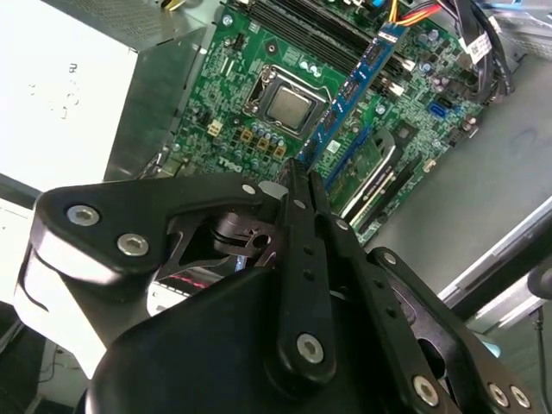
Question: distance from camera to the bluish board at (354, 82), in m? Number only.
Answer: 0.163

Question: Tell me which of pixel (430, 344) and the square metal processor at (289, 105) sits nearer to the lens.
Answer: pixel (430, 344)

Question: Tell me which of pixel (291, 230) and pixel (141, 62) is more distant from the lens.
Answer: pixel (141, 62)

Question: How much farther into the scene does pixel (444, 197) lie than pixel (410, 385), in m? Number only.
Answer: 0.247

